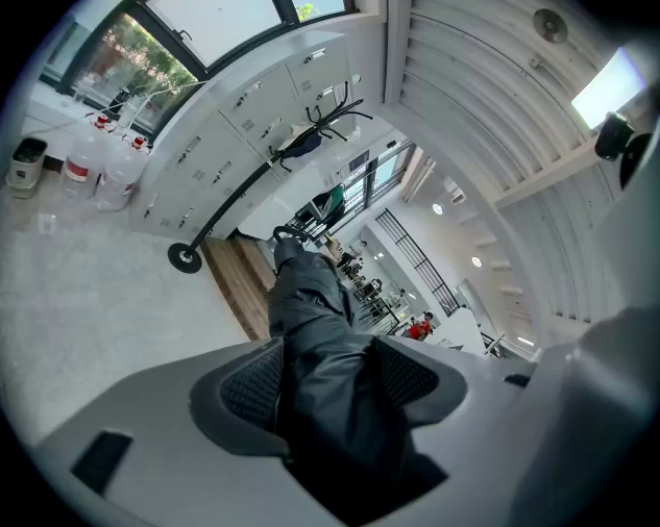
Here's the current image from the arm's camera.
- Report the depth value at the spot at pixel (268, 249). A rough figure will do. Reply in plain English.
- It's about 6 feet away.
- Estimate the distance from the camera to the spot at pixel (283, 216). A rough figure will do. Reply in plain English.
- Maybe 6 feet.
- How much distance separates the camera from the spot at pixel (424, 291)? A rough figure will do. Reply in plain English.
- That's 18 feet.
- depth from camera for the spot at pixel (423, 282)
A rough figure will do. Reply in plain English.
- The camera is 18 feet from the spot at pixel (423, 282).
